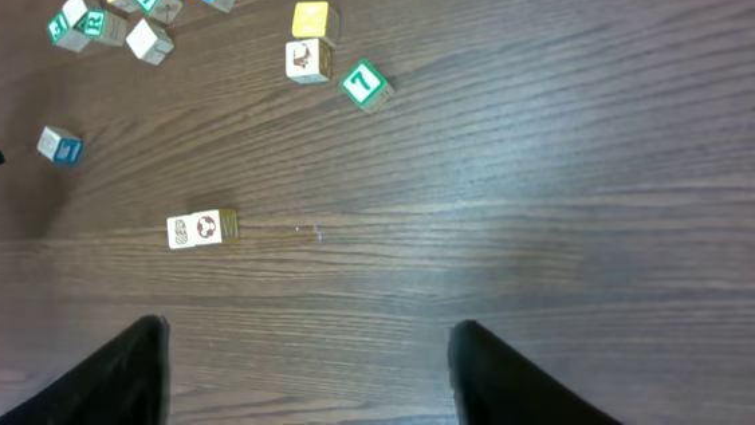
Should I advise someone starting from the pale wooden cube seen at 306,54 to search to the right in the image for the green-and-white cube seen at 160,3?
no
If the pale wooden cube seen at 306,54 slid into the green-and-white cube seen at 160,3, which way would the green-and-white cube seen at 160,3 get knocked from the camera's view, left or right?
left
